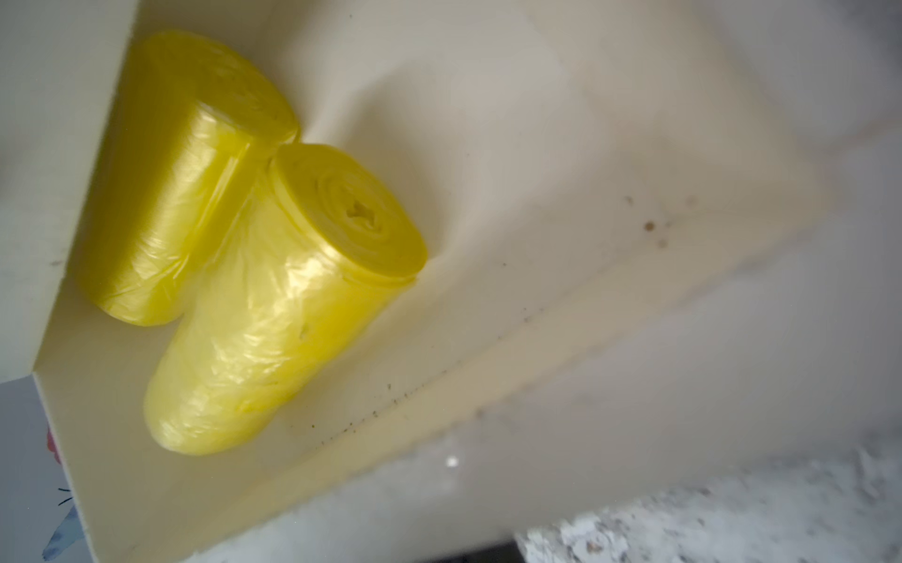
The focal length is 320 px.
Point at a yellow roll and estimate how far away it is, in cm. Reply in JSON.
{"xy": [202, 120], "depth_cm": 10.3}
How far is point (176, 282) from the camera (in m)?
0.140
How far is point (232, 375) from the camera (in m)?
0.113
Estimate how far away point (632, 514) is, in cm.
10.4
